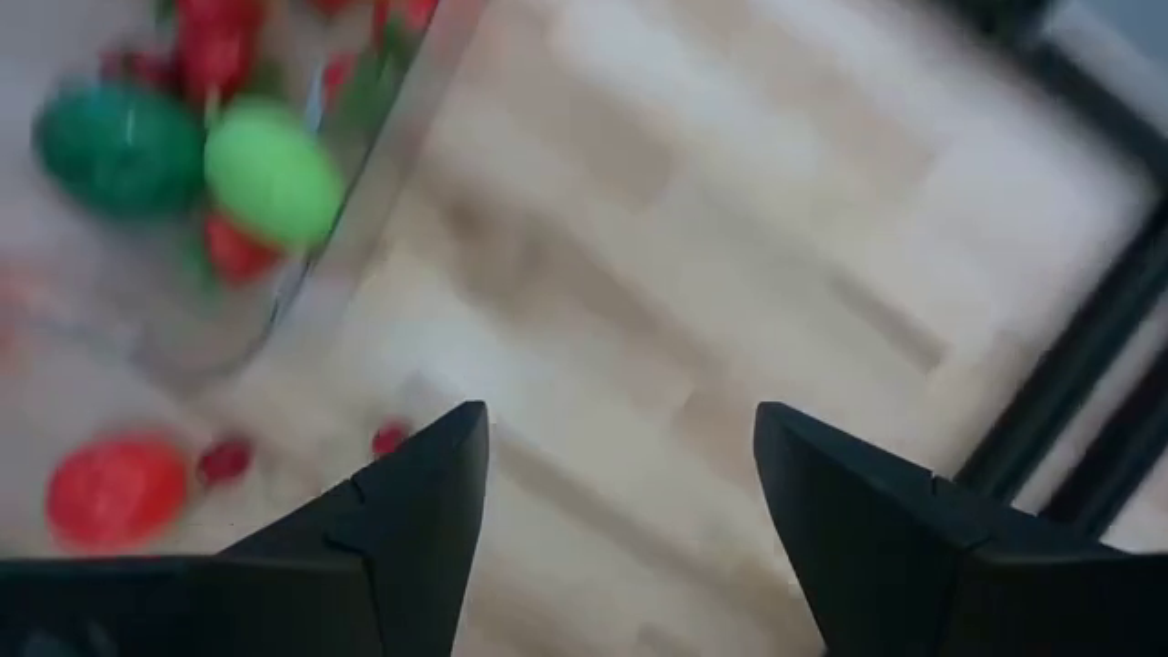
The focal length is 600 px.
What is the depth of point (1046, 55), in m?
0.302
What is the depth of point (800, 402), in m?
0.326
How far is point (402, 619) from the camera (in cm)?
6.5
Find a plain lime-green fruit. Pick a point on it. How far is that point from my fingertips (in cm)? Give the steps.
Where the fingertips would meet: pixel (639, 428), depth ≈ 10.9 cm
Plain lime-green fruit: pixel (274, 174), depth ≈ 25.8 cm
Forward = object depth − fingertip depth = 25.8 − 10.9 = 14.9 cm
Right of the fingertips ≈ -14.5 cm
Down from the fingertips ≈ -8.5 cm
Straight-line distance = √(forward² + right² + down²) = √(14.9² + (-14.5)² + (-8.5)²) = 22.5 cm
